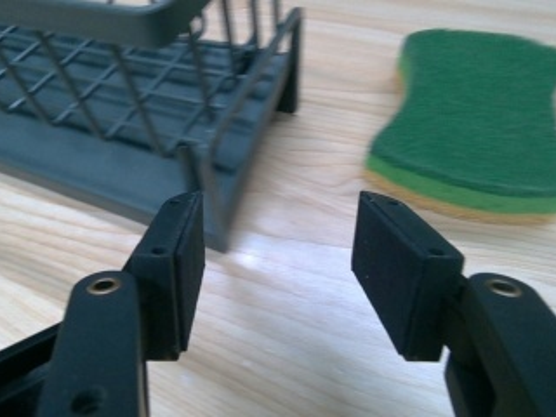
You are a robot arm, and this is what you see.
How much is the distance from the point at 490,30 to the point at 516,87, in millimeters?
It comes to 100 millimeters.
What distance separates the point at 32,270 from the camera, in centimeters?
Around 16.1 centimeters.
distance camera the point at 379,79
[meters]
About 0.225 meters.
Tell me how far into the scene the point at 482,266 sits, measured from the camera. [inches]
The depth is 6.1 inches.
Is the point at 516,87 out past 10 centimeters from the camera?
yes
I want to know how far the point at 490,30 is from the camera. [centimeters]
24.7 centimeters.
